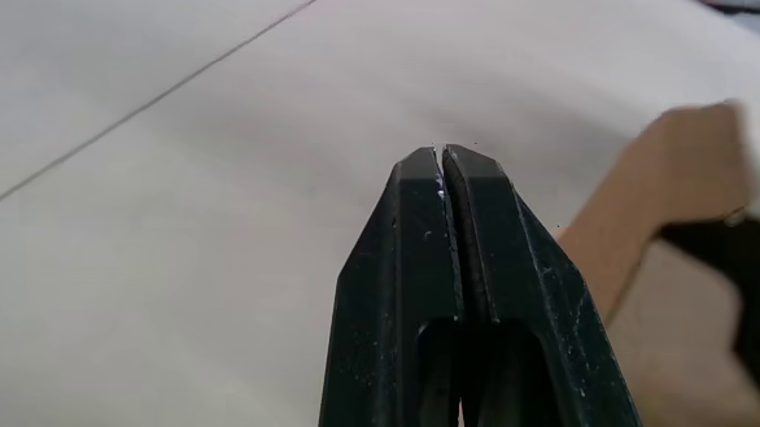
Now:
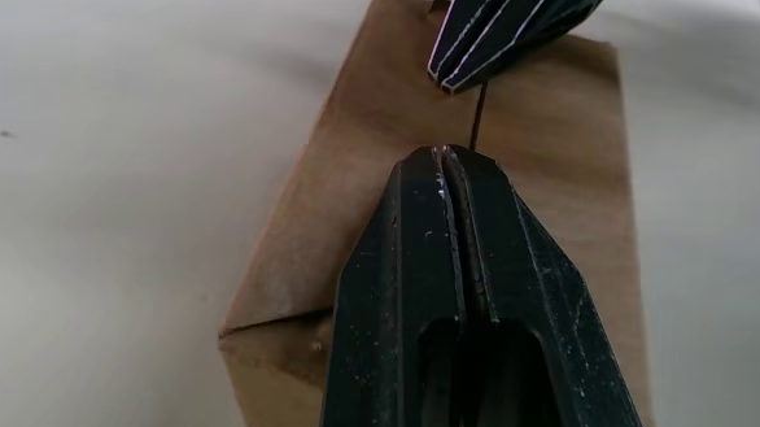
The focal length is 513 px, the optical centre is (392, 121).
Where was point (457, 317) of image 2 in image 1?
on the gripper
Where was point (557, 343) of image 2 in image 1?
on the gripper
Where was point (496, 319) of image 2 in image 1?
on the gripper
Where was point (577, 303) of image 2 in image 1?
on the gripper
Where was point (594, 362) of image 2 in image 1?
on the gripper
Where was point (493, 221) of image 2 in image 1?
on the gripper
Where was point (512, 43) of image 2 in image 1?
moved
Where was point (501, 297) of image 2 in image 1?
on the gripper
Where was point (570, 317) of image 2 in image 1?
on the gripper
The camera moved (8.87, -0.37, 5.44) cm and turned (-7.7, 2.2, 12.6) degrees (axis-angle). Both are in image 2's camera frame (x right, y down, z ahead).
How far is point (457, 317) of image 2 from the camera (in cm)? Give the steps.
Same point in image 1: it moves with the camera, so can't triangulate
Depth by eye ≈ 5.7 cm
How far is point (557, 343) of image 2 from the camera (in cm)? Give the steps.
Same point in image 1: it moves with the camera, so can't triangulate
Depth by eye ≈ 5.5 cm
